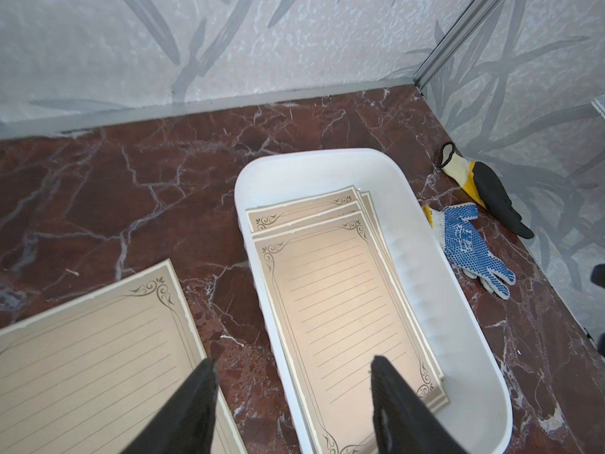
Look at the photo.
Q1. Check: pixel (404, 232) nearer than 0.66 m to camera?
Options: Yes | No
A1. Yes

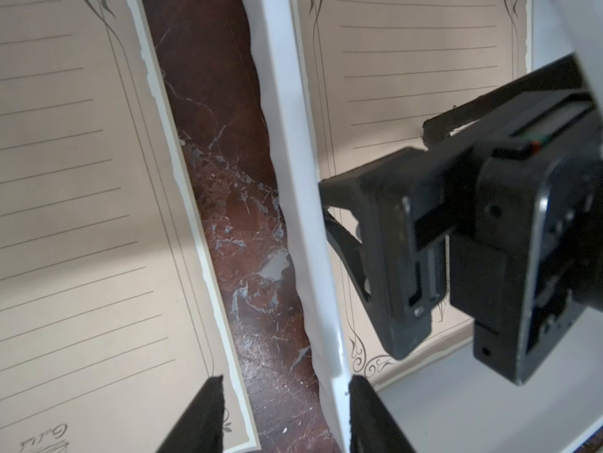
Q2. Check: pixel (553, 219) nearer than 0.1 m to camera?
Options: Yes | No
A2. Yes

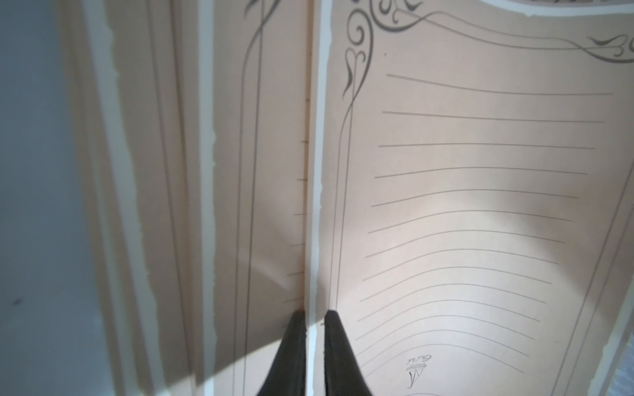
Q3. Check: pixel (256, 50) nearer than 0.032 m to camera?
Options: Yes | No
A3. No

